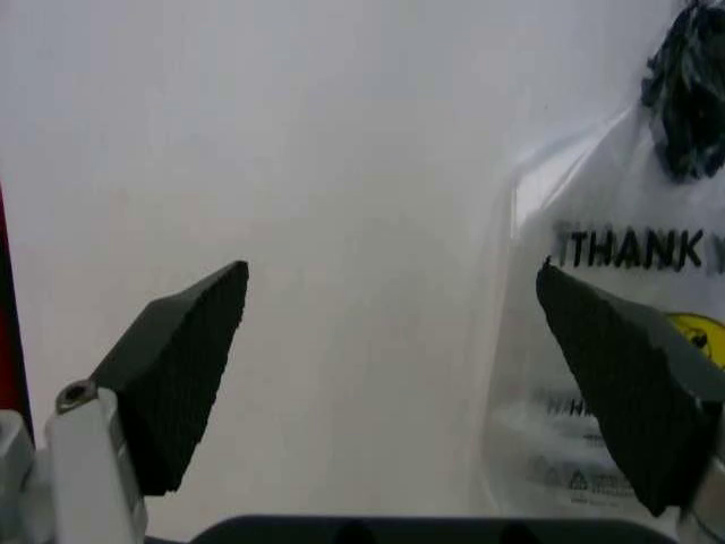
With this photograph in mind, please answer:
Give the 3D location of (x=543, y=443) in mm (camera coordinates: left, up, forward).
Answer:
(-213, -148, 424)

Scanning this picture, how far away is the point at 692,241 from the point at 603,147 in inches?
4.68

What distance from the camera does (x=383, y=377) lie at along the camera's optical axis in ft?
1.539

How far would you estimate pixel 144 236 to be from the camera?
46.3 cm

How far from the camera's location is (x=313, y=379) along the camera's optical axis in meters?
0.478

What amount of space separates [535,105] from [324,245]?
10.38 inches

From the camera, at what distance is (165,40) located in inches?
16.41

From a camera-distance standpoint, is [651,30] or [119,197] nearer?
[651,30]

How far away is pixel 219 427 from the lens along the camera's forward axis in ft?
1.649

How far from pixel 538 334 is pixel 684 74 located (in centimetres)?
23.6

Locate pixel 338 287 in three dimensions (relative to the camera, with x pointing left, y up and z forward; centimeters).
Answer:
(2.7, -1.3, 45.3)

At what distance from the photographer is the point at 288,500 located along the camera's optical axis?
1.688 feet

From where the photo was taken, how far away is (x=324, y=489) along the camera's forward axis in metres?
0.506

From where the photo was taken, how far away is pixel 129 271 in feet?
1.553

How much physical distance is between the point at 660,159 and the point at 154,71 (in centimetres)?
55.8

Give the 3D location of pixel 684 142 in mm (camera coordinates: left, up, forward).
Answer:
(-325, 98, 365)

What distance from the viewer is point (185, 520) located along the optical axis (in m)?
0.536

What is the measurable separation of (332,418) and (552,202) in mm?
328

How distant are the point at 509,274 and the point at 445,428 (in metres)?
0.177

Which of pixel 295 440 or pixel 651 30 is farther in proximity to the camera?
pixel 295 440
